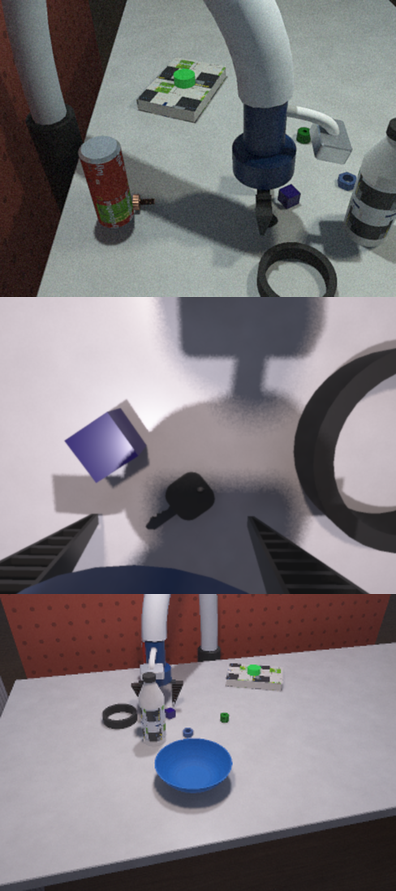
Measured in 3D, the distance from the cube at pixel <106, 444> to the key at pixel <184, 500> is 0.05 m.
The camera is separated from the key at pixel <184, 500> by 0.14 m.
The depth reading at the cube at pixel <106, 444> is 0.12 m.
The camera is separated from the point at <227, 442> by 0.14 m.
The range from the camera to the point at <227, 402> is 0.14 m.
